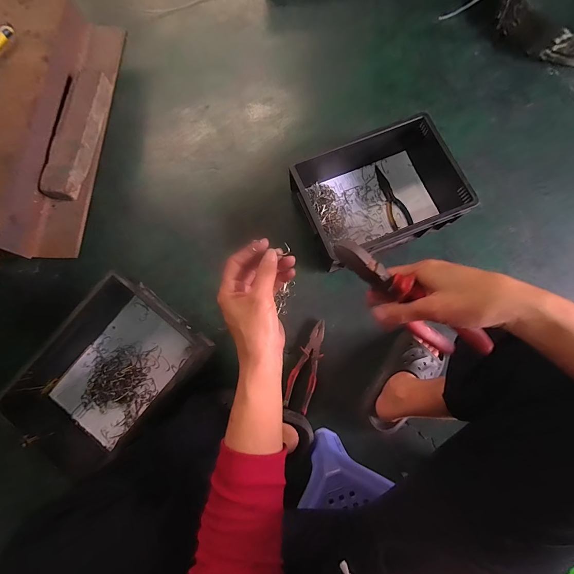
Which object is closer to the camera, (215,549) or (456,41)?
(215,549)

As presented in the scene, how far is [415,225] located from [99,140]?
81.5 cm

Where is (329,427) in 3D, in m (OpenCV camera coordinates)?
(0.091, 0.296, 0.632)

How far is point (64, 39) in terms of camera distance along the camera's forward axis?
81.7 centimetres

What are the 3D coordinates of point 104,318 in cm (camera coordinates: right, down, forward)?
(-43.4, 7.5, 70.9)

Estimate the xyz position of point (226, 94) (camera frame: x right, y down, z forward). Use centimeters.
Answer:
(-16.2, -51.7, 80.3)

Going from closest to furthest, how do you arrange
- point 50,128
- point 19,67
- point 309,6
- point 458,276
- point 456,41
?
point 458,276
point 19,67
point 50,128
point 456,41
point 309,6

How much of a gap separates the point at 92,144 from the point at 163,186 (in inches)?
8.08

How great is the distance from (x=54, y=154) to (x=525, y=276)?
45.68 inches

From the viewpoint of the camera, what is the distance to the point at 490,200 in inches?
29.16

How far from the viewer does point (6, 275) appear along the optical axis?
0.703 meters

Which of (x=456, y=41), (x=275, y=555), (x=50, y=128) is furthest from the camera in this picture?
(x=456, y=41)

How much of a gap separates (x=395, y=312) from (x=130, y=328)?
61.4 cm

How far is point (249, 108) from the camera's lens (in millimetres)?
808

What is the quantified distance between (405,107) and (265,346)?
818mm

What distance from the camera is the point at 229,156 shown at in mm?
786

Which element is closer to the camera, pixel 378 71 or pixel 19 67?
pixel 19 67

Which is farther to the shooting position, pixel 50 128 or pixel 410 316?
pixel 50 128

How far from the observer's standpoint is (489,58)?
83.3 cm

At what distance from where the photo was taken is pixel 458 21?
83.6 centimetres

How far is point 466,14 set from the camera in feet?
2.741

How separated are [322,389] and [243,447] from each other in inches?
15.39

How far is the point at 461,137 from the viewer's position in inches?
30.56
